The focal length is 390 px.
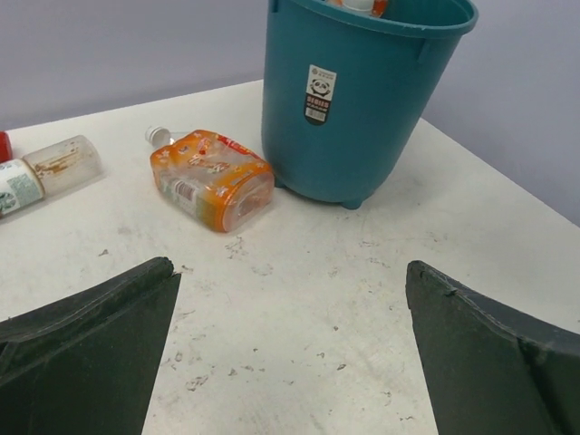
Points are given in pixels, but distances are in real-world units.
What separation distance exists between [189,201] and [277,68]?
7.50 inches

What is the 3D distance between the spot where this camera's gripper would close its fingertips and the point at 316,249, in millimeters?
368

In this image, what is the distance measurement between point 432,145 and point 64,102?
63.3 centimetres

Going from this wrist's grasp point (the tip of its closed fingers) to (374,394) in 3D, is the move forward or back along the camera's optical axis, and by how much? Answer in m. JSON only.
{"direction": "forward", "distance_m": 0.244}

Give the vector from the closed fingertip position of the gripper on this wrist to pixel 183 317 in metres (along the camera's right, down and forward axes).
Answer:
(-0.113, 0.088, 0.270)

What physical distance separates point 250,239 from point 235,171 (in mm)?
89

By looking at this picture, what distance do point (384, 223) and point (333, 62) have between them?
10.14 inches

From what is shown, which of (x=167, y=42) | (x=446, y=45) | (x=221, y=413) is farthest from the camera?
(x=167, y=42)

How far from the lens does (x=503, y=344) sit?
74 mm

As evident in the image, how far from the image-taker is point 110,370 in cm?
10.0

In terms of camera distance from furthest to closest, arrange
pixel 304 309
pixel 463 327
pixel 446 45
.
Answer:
pixel 304 309
pixel 446 45
pixel 463 327

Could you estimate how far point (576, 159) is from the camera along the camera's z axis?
25.67 inches

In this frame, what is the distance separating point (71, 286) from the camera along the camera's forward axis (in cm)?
42.4

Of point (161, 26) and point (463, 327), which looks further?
point (161, 26)

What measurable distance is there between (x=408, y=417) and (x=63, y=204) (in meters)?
0.472

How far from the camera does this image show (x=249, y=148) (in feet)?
2.100

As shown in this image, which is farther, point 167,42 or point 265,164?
point 167,42

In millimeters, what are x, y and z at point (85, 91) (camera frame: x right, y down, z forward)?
(-319, -196, 622)

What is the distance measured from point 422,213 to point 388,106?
226 millimetres

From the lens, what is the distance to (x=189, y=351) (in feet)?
1.298

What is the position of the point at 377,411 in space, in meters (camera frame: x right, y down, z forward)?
(0.087, 0.192, 0.381)

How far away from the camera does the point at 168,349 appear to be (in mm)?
393

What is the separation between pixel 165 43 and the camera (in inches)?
25.61

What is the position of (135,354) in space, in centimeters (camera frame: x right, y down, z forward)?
(-4.5, 4.0, 11.4)

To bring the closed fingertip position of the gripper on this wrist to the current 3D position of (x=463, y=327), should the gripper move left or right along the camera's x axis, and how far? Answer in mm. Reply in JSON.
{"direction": "right", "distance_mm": 42}

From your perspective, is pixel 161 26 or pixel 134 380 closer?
pixel 134 380

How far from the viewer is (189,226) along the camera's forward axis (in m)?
0.509
